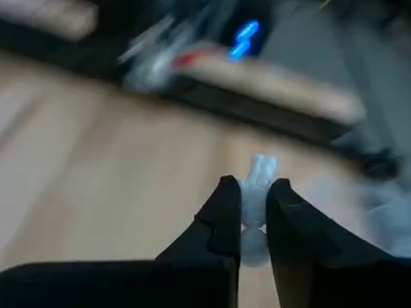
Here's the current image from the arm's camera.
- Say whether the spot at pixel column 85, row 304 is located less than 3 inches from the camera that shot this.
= Yes.
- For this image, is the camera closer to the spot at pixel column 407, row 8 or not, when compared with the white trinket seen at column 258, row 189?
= No.
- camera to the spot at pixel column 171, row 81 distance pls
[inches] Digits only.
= 16.9
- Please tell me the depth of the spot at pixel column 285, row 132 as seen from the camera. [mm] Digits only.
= 437
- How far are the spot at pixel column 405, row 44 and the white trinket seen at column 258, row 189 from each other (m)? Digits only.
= 4.810
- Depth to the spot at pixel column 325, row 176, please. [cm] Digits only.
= 41.0
